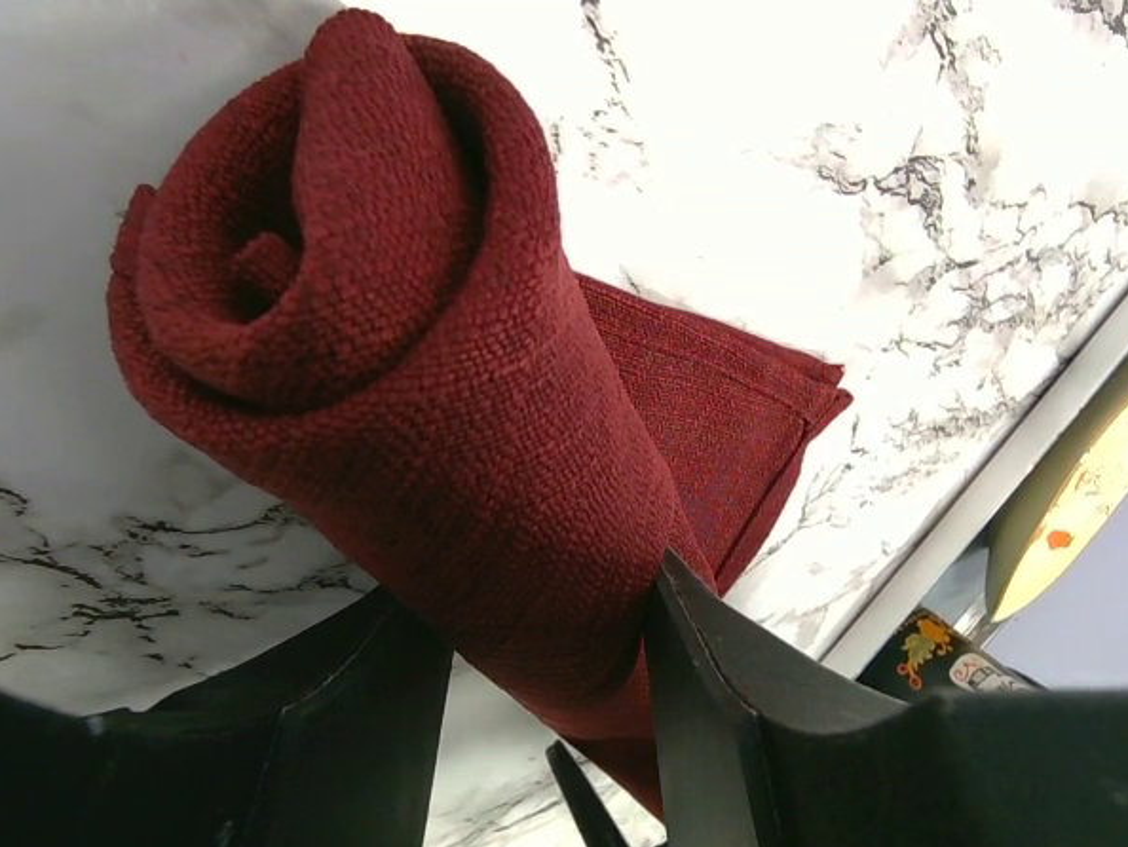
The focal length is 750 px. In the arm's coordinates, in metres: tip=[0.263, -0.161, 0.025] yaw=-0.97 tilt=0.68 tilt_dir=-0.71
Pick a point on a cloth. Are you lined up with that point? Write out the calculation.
Cloth: at (352, 312)
Spot straight below the gripper: (546, 558)
Gap right in the image ≈ -0.035 m
Gap up in the image ≈ 0.078 m
Image right, in the arm's axes = (cos(yaw), sin(yaw)) = (cos(-0.97), sin(-0.97)) = (0.565, -0.825)
Image up, in the arm's axes = (-sin(yaw), cos(yaw)) = (0.825, 0.565)
Move = gap right * image right + gap up * image up = -0.035 * (0.565, -0.825) + 0.078 * (0.825, 0.565) = (0.045, 0.073) m
New position = tip + move = (0.263, -0.161) + (0.045, 0.073) = (0.308, -0.088) m
Length of the move = sqrt(0.045^2 + 0.073^2) = 0.086 m
Lined up (within 0.02 m)? 0.086 >= 0.02, so no
